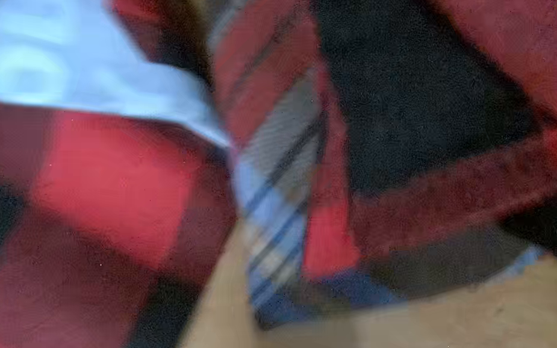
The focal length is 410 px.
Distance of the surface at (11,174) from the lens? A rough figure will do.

Looks like 11 cm.

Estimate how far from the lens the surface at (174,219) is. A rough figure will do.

The camera is 11 cm from the surface at (174,219).

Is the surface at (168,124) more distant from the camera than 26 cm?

Nope

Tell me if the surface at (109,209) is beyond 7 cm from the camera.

Yep

